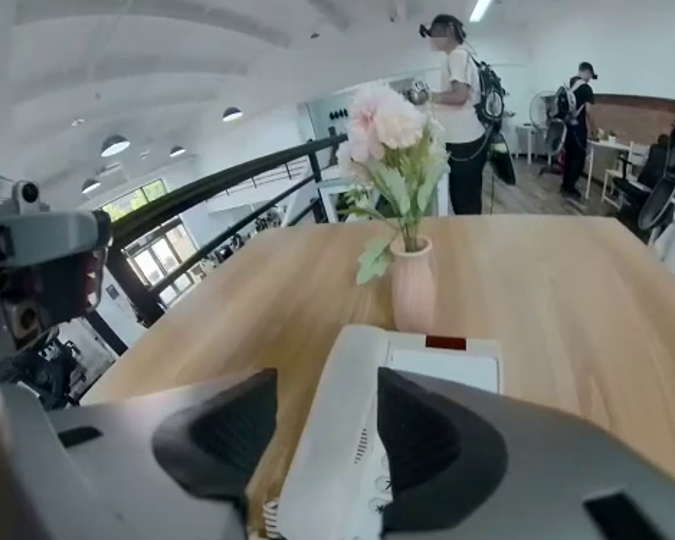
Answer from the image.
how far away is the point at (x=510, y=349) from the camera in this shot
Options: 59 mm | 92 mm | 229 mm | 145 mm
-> 229 mm
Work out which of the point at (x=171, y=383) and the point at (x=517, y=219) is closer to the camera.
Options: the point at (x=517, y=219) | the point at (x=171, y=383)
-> the point at (x=171, y=383)
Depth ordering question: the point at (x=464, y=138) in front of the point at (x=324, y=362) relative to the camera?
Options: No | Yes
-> No
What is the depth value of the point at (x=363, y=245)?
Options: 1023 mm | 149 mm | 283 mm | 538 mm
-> 538 mm
